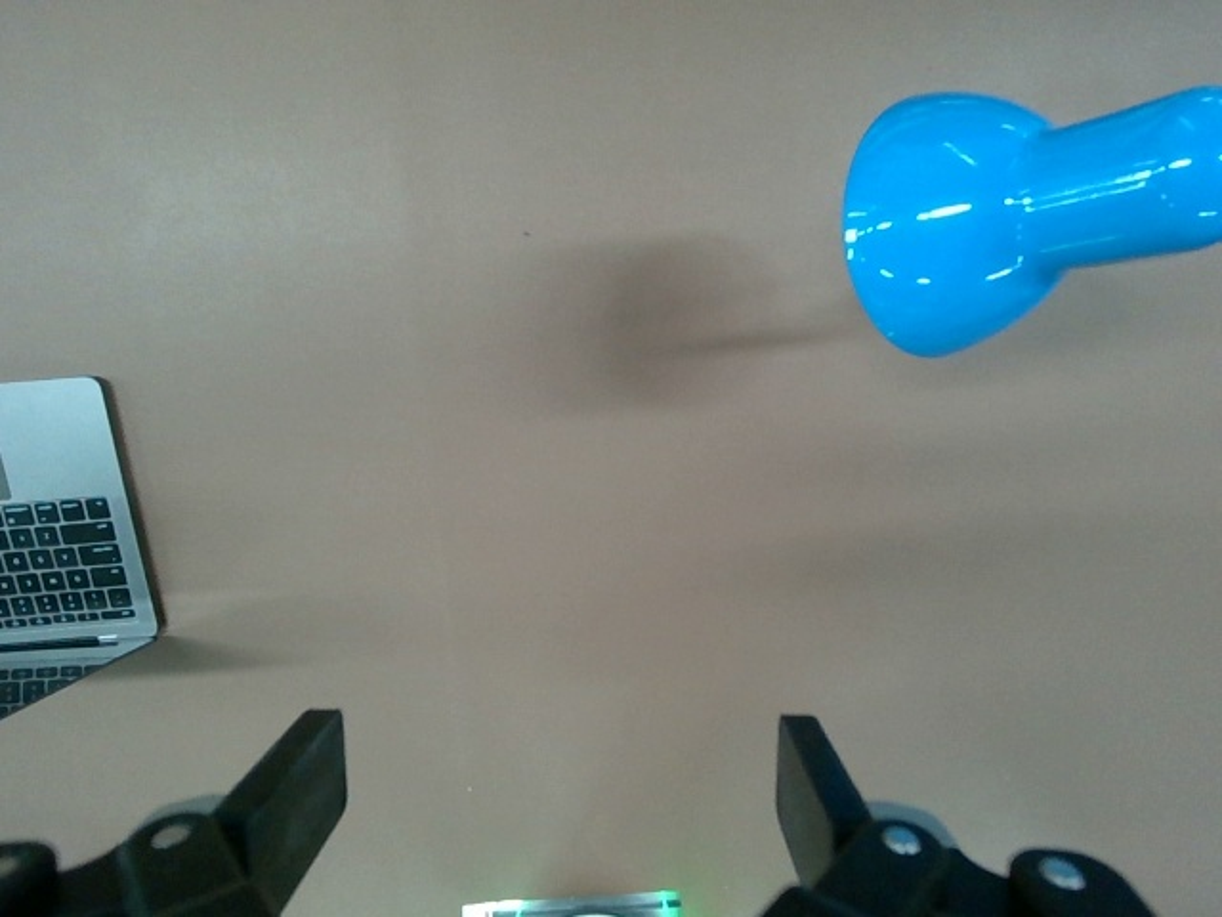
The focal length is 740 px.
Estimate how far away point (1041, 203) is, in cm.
27.5
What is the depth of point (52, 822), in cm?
63.4
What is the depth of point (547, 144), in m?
0.525
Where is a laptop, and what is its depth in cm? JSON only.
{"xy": [79, 597], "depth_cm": 58.0}
